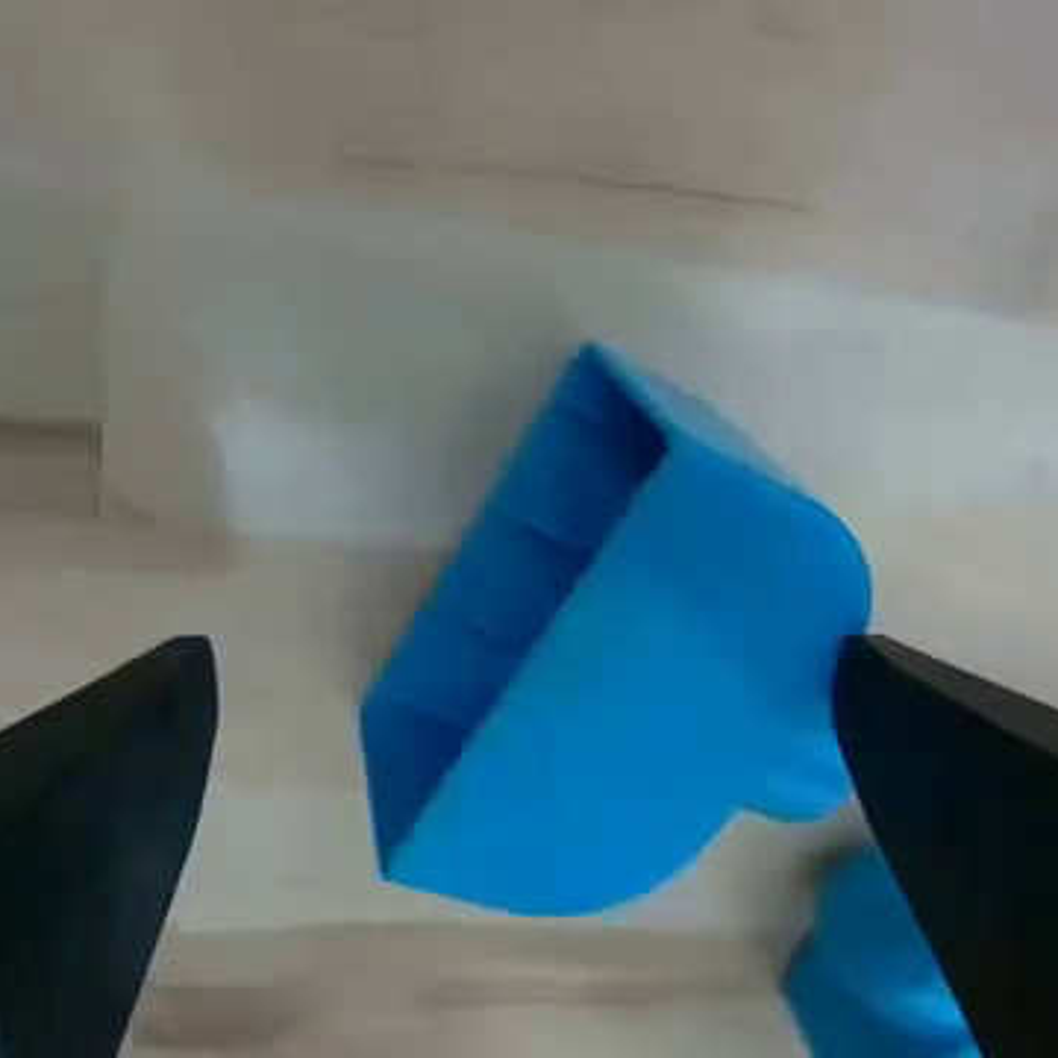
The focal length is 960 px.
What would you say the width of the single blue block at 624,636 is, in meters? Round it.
0.06m
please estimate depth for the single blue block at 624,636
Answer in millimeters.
104mm
